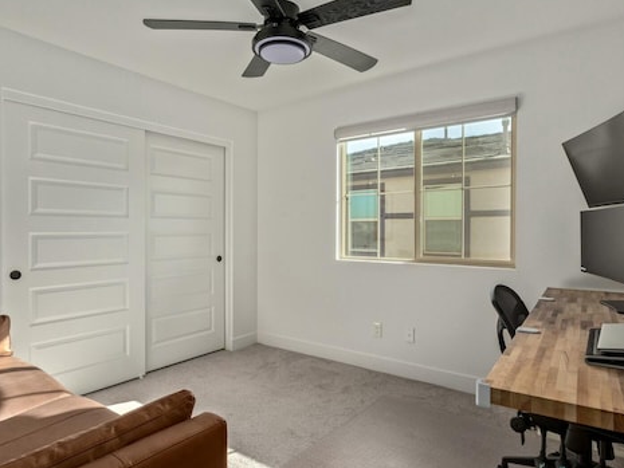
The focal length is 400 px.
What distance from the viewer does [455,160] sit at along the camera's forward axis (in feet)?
10.1

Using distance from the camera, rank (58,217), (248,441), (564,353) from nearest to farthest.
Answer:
(564,353) → (248,441) → (58,217)

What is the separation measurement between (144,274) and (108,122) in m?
1.24

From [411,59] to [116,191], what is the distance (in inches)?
98.2

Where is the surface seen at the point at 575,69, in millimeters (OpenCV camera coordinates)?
(1696, -1063, 2510)

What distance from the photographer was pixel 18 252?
8.81 feet

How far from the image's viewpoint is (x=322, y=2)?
2.22 meters

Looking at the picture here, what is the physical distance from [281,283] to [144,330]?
4.39 feet

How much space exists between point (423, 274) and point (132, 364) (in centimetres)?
247

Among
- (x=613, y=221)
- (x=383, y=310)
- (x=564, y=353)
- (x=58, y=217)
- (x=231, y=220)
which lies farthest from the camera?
(x=231, y=220)

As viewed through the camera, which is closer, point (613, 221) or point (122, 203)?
point (613, 221)

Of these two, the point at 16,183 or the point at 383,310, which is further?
the point at 383,310

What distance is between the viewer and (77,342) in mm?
2978

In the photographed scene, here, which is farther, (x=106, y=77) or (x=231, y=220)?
(x=231, y=220)

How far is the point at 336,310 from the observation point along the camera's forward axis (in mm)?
3688

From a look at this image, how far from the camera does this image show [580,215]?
235 cm

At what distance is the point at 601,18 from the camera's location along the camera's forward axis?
2355 millimetres

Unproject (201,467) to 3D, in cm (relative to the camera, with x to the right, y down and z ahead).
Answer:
(-32, 67, 116)

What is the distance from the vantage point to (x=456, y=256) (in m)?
3.07

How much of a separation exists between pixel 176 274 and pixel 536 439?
2986mm

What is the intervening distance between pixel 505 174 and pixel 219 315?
2.90m

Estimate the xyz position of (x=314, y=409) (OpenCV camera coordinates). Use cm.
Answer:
(2, 119, 272)

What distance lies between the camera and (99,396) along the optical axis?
9.80 ft
